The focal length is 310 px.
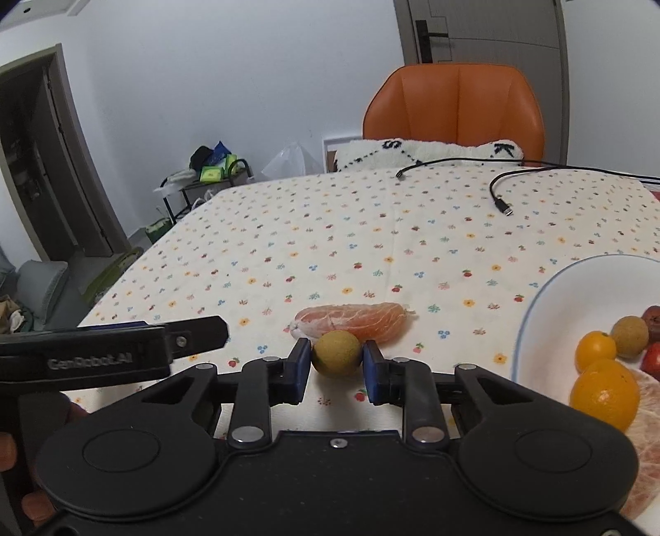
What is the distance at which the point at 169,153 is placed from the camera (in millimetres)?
1824

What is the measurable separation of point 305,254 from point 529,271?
0.633 ft

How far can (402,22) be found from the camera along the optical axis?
1.098 meters

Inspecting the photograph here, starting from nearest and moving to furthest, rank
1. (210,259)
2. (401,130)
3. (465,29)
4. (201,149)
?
(210,259) < (401,130) < (465,29) < (201,149)

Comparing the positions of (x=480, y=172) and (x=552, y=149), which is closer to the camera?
(x=480, y=172)

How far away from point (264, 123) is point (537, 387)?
5.972 feet

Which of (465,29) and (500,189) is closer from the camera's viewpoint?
(500,189)

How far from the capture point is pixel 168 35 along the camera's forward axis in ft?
4.151

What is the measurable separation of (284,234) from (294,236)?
0.014m

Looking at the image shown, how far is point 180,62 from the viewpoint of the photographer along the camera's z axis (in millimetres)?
1389

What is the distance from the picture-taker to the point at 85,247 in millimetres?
2360

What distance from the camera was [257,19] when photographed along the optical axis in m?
1.198

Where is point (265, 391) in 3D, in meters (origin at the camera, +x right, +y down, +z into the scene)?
(-0.019, 0.031, 0.075)

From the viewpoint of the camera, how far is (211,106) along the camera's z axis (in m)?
1.572

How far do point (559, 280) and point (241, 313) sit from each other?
0.719 ft

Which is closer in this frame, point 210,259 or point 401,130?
point 210,259

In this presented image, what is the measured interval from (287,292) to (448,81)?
29.08 inches

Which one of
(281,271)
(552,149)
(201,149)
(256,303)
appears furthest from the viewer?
(201,149)

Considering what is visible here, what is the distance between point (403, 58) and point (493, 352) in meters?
1.548

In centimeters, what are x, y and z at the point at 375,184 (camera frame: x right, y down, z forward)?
(4.7, -11.2, 38.5)

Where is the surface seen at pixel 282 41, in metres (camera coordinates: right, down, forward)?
(-0.300, -1.218, 1.274)

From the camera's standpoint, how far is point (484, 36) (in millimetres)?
1038

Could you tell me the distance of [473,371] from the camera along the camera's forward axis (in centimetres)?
8.5
